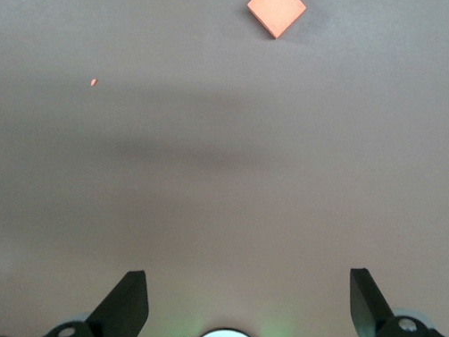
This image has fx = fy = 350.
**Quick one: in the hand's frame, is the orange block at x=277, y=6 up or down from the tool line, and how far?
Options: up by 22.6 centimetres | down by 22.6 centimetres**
up by 22.6 centimetres

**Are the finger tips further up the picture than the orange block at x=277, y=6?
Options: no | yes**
no

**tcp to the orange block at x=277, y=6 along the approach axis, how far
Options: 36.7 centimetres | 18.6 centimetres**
36.7 centimetres

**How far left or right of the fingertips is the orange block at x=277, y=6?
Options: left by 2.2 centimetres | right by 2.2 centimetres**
right by 2.2 centimetres

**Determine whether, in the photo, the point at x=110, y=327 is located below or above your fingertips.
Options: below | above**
below

